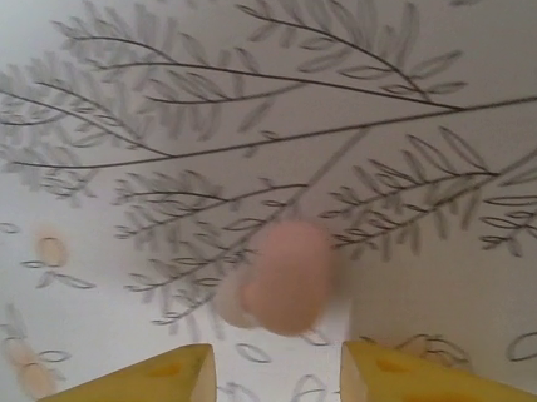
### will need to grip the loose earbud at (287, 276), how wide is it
18 mm

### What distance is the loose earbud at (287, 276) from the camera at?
97 mm

